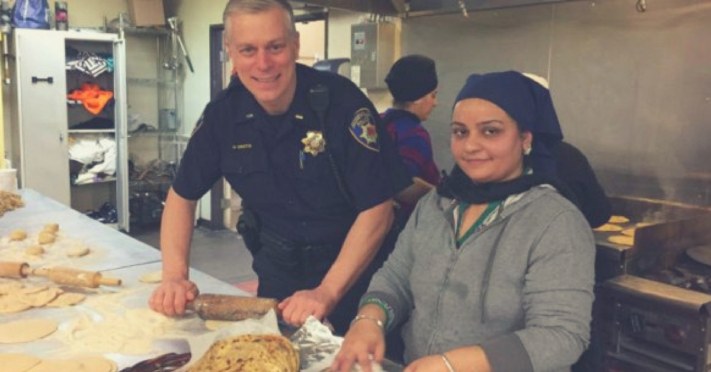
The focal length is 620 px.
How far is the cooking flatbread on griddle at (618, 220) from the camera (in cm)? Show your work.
Edges: (609, 219), (629, 220)
Actual span ~ 9.2 cm
Span in the image = sqrt((629 - 609)**2 + (220 - 219)**2) = 20 px
Depth = focal length * actual span / span in the image = 620 * 9.2 / 20 = 285.2 cm
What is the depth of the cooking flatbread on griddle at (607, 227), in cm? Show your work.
Edges: (595, 228), (623, 228)
Actual span ~ 12.1 cm
Span in the image = 623 - 595 = 28 px
Depth = focal length * actual span / span in the image = 620 * 12.1 / 28 = 267.9 cm
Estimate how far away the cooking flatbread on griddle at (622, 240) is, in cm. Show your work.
Edges: (608, 238), (633, 242)
Actual span ~ 10.1 cm
Span in the image = sqrt((633 - 608)**2 + (242 - 238)**2) = 25 px
Depth = focal length * actual span / span in the image = 620 * 10.1 / 25 = 250.5 cm
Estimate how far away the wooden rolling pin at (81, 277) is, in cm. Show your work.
Edges: (29, 272), (121, 283)
Actual span ~ 28.3 cm
Span in the image = sqrt((121 - 29)**2 + (283 - 272)**2) = 93 px
Depth = focal length * actual span / span in the image = 620 * 28.3 / 93 = 188.7 cm
